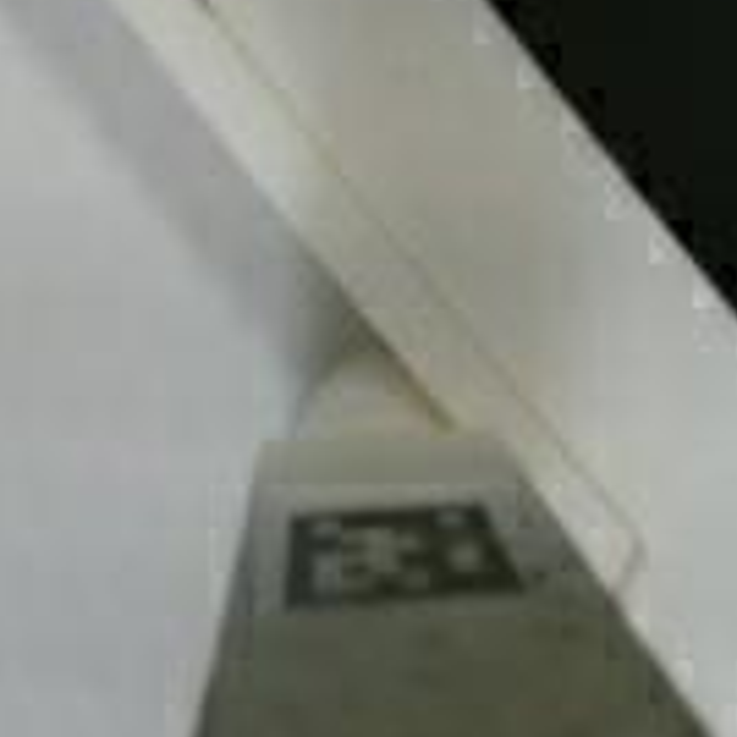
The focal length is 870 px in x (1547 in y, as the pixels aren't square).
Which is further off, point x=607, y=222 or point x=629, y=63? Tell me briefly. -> Point x=629, y=63 sits farther back.
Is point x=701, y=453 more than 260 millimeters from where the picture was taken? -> No.
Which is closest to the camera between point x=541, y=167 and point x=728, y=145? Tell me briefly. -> That would be point x=541, y=167.
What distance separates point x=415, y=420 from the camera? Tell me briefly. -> It's roughly 124 millimeters from the lens.
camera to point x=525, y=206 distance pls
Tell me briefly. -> 115 millimeters, roughly.
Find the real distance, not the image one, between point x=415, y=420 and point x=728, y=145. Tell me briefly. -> Straight line: 57 millimeters.
